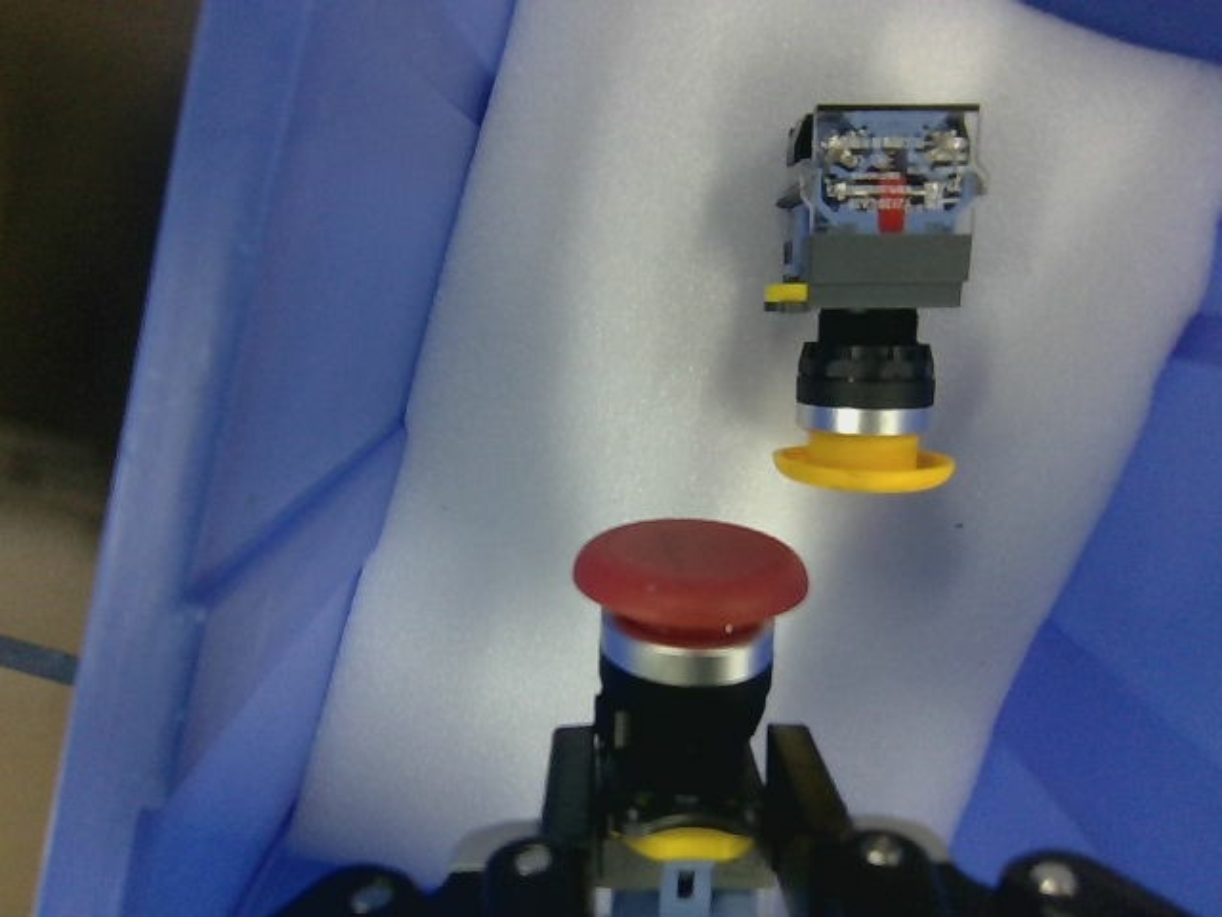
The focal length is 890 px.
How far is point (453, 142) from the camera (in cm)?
18.1
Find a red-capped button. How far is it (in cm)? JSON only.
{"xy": [694, 581], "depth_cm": 14.0}
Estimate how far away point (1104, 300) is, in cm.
21.2
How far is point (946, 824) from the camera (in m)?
0.244
